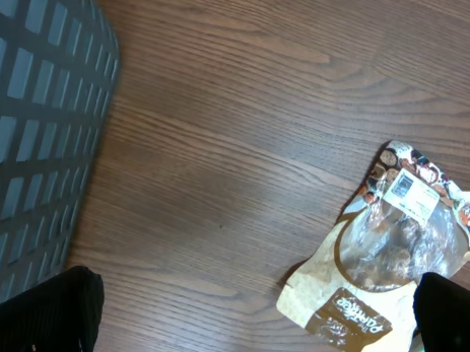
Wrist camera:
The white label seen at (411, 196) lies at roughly 34.6 cm from the camera.
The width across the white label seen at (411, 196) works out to 5.0 cm.
